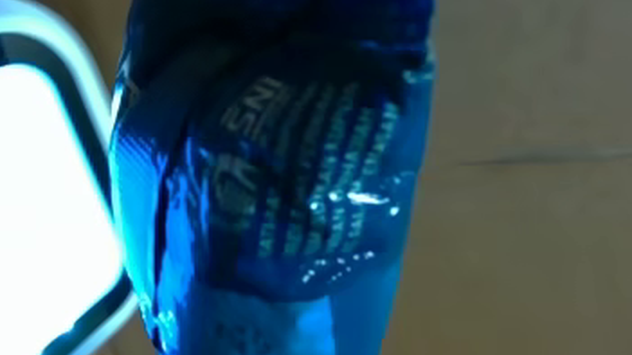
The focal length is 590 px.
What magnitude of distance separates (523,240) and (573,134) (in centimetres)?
4.1

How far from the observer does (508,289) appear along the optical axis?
0.216 m

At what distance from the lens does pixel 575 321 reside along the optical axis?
21.7 centimetres

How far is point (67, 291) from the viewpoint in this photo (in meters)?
0.130

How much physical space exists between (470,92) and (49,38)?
121 mm

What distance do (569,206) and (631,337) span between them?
0.060 meters

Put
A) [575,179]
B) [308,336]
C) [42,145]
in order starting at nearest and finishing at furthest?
[308,336] → [42,145] → [575,179]

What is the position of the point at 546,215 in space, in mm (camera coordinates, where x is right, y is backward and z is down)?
(75, -198, 13)

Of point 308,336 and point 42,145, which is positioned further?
point 42,145

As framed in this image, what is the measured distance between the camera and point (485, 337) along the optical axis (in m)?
0.229

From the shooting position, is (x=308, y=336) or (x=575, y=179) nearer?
(x=308, y=336)

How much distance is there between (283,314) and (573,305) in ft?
0.591

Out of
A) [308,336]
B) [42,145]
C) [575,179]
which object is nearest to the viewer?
[308,336]

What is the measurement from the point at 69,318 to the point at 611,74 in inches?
6.25

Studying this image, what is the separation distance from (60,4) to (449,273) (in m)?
0.167

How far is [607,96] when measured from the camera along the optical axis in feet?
0.576

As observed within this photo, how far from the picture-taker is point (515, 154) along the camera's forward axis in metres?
0.190

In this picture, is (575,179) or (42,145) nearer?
(42,145)

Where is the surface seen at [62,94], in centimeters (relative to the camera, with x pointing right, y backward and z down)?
(-5.5, -12.3, -1.8)

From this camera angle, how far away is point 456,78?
18.2 centimetres

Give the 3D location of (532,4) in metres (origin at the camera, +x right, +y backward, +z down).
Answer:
(0.059, -0.167, -0.047)

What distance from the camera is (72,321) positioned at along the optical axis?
0.132 metres

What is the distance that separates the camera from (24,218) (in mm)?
119
